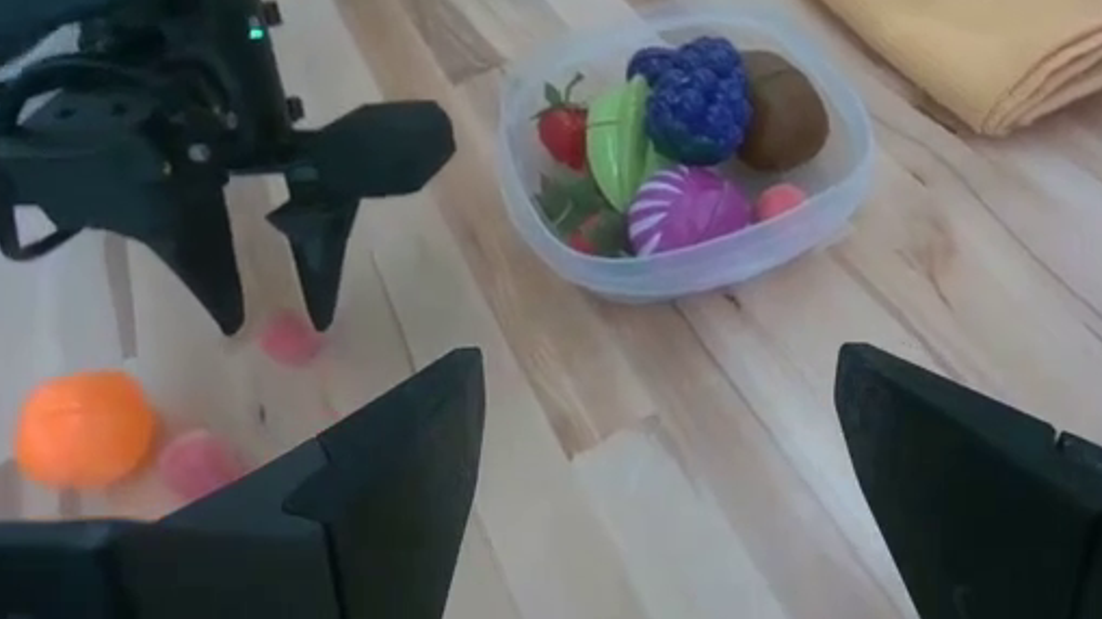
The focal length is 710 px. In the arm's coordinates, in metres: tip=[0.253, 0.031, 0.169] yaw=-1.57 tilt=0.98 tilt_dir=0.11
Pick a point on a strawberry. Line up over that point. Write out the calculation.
Strawberry: at (561, 128)
Where the gripper would land: (702, 590)
Error right in the image ~ -0.054 m
Error up in the image ~ 0.216 m
Image right, in the arm's axes = (cos(yaw), sin(yaw)) = (cos(-1.57), sin(-1.57)) = (0.001, -1.000)
Image up, in the arm's axes = (-sin(yaw), cos(yaw)) = (1.000, 0.001)
Move = error right * image right + error up * image up = -0.054 * (0.001, -1.000) + 0.216 * (1.000, 0.001) = (0.216, 0.054) m
Goal = tip + move = (0.253, 0.031) + (0.216, 0.054) = (0.469, 0.085) m
Length of the move = sqrt(0.216**2 + 0.054**2) = 0.223 m
Already lined up (within 0.02 m)? 0.223 >= 0.02, so no
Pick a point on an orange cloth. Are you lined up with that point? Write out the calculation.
Orange cloth: at (1009, 11)
Where the gripper would land: (702, 590)
Error right in the image ~ 0.186 m
Error up in the image ~ 0.273 m
Image right, in the arm's axes = (cos(yaw), sin(yaw)) = (cos(-1.57), sin(-1.57)) = (0.001, -1.000)
Image up, in the arm's axes = (-sin(yaw), cos(yaw)) = (1.000, 0.001)
Move = error right * image right + error up * image up = 0.186 * (0.001, -1.000) + 0.273 * (1.000, 0.001) = (0.273, -0.186) m
Goal = tip + move = (0.253, 0.031) + (0.273, -0.186) = (0.526, -0.155) m
Length of the move = sqrt(0.273**2 + (-0.186)**2) = 0.330 m
Lined up (within 0.02 m)? 0.330 >= 0.02, so no
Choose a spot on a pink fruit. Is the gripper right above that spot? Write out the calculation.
Pink fruit: at (691, 206)
Where the gripper would land: (702, 590)
Error right in the image ~ 0.009 m
Error up in the image ~ 0.143 m
Image right, in the arm's axes = (cos(yaw), sin(yaw)) = (cos(-1.57), sin(-1.57)) = (0.001, -1.000)
Image up, in the arm's axes = (-sin(yaw), cos(yaw)) = (1.000, 0.001)
Move = error right * image right + error up * image up = 0.009 * (0.001, -1.000) + 0.143 * (1.000, 0.001) = (0.143, -0.009) m
Goal = tip + move = (0.253, 0.031) + (0.143, -0.009) = (0.396, 0.022) m
Length of the move = sqrt(0.143**2 + (-0.009)**2) = 0.143 m
Lined up (within 0.02 m)? 0.143 >= 0.02, so no
